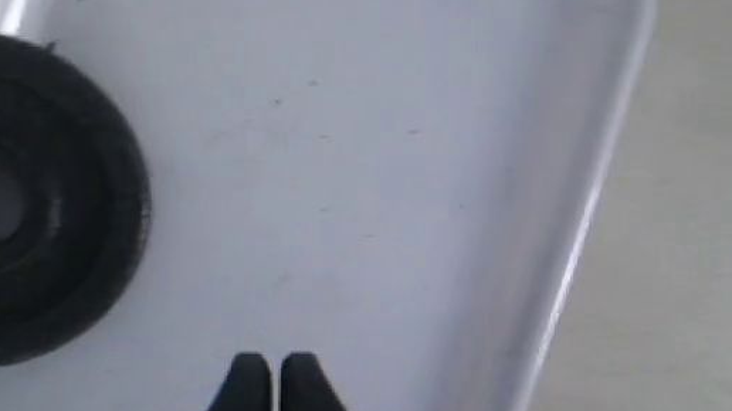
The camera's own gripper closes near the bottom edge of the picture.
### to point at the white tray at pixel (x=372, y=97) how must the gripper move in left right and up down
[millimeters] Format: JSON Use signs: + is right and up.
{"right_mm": 30, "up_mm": 28}

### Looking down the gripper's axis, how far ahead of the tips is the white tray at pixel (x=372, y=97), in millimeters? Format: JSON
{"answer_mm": 126}

